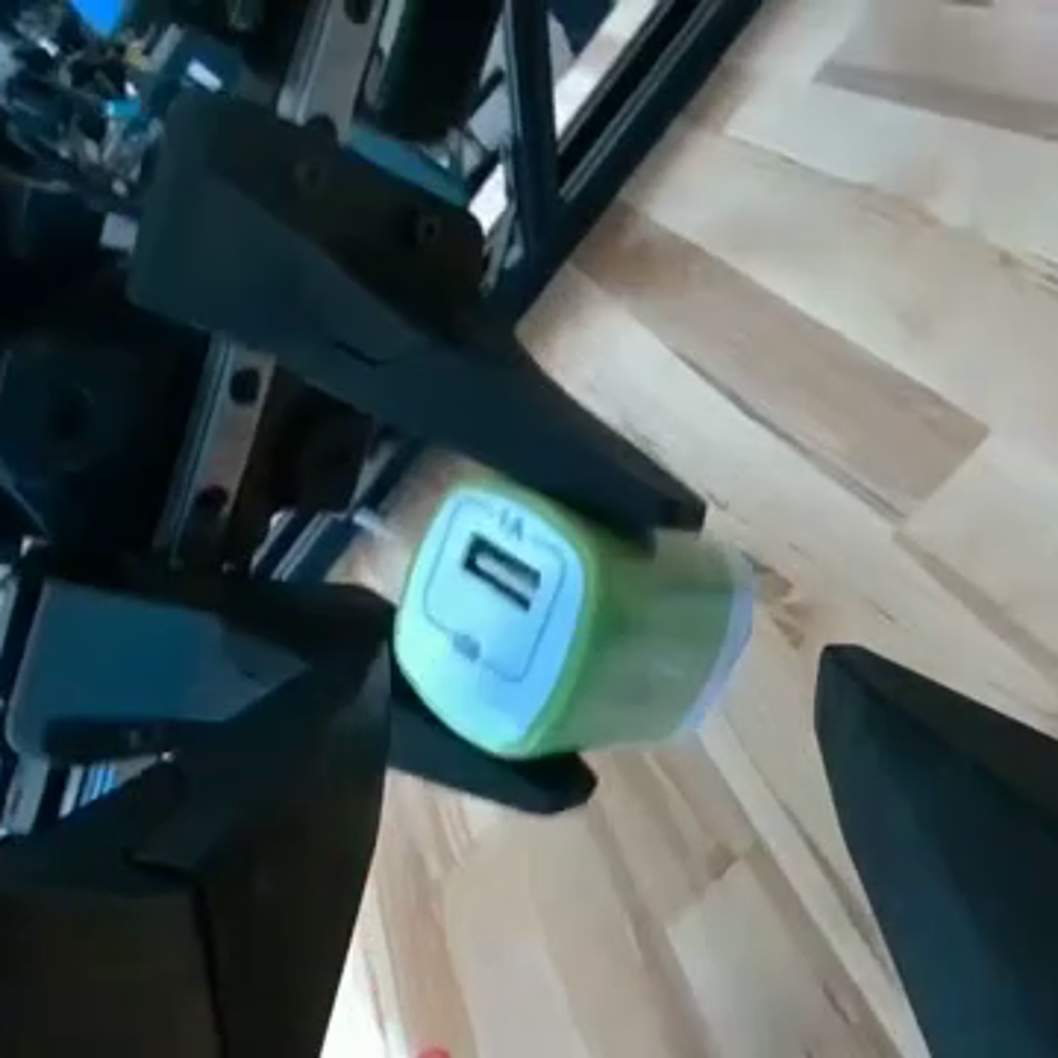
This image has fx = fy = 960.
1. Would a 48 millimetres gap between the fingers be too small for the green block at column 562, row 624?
no
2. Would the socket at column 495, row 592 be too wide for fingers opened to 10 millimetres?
yes
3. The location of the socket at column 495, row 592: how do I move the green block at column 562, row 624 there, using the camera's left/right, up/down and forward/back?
7 millimetres left, 3 millimetres up, 6 millimetres forward
